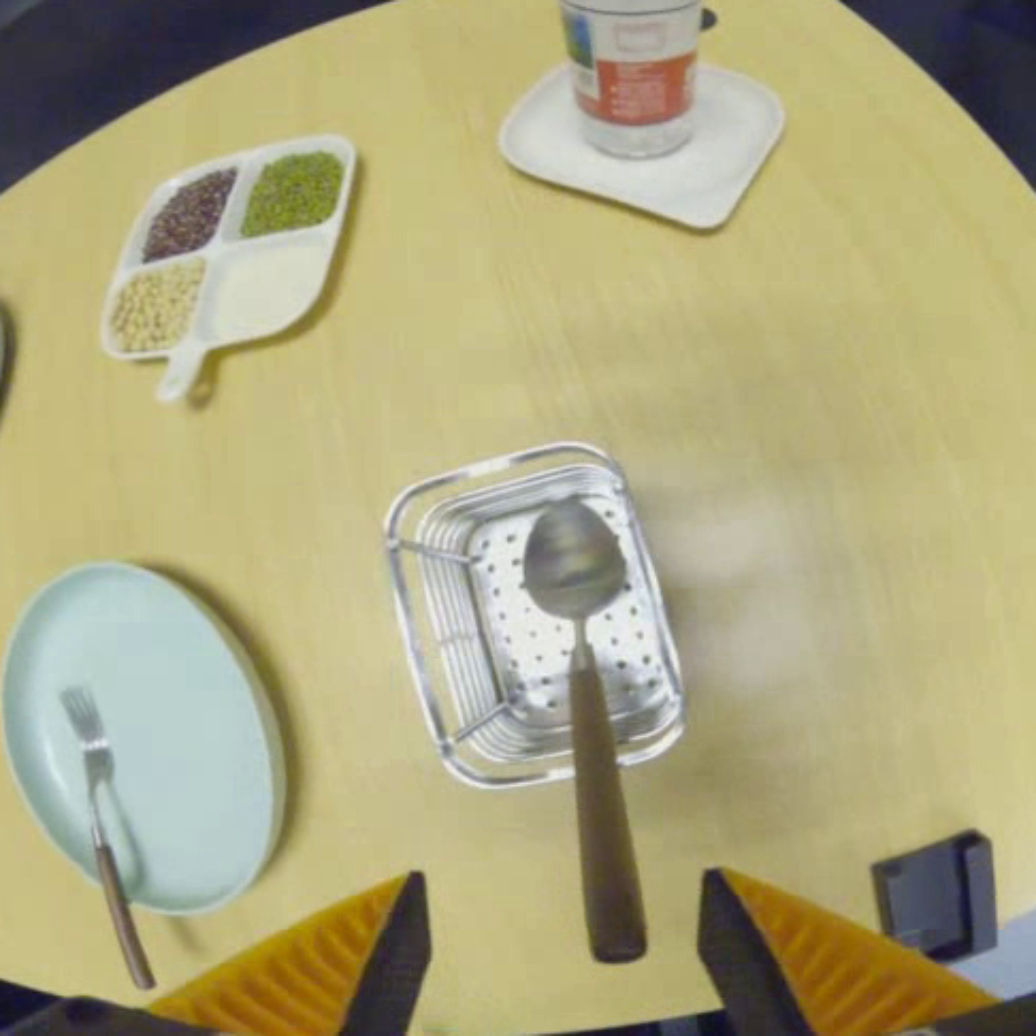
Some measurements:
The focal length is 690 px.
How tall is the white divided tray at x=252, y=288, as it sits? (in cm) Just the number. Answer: 2.2
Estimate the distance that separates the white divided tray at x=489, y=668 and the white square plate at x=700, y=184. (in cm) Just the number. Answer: 28.9
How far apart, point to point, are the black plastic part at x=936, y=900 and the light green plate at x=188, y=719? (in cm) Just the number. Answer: 37.1
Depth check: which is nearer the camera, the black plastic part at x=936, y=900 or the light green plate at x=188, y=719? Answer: black plastic part
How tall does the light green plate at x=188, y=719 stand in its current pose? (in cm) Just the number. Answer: 2.1
